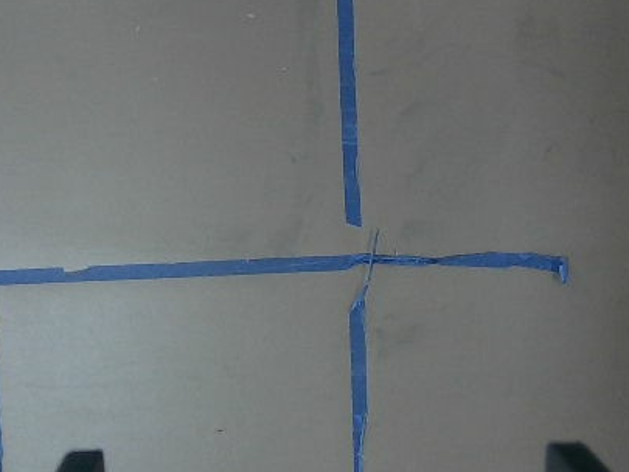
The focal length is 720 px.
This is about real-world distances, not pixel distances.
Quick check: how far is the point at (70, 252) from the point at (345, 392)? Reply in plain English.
My estimate is 200 mm.
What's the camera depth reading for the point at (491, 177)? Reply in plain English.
It's 461 mm away.
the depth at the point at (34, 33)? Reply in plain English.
Close to 437 mm.
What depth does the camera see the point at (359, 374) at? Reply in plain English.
It's about 476 mm away.
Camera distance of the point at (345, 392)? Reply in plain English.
Estimated at 477 mm.
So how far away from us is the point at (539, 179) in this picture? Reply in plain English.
About 463 mm.
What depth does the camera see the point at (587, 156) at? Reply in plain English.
Depth: 462 mm.
